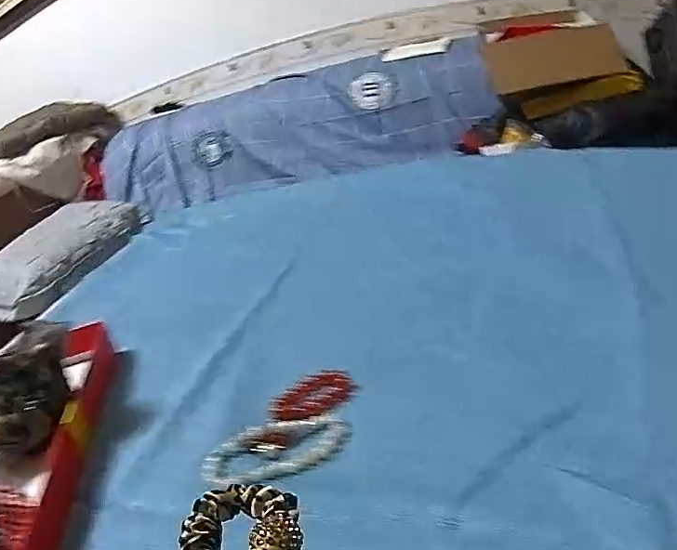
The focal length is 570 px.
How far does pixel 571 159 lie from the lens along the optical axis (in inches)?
22.89

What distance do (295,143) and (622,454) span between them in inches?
63.77

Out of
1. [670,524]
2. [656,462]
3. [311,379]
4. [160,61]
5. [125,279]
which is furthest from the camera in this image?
[160,61]

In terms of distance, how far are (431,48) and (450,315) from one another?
150.2cm

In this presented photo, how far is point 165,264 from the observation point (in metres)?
0.577

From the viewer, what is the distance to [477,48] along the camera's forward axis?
1561 mm

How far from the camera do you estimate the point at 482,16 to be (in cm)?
166.5

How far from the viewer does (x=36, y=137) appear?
190.1 centimetres

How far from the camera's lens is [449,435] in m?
0.243

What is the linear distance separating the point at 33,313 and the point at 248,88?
3.408 feet

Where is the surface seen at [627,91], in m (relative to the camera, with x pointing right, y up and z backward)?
(0.673, 0.466, -1.156)

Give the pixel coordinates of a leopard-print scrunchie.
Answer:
[238,543]

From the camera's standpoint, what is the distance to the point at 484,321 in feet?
1.071

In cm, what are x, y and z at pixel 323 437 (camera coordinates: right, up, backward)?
(-0.7, -7.6, -26.1)

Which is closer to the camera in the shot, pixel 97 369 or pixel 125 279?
pixel 97 369

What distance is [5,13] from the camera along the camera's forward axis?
207.1 cm

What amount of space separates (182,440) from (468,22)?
5.778ft

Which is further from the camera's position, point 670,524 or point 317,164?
point 317,164
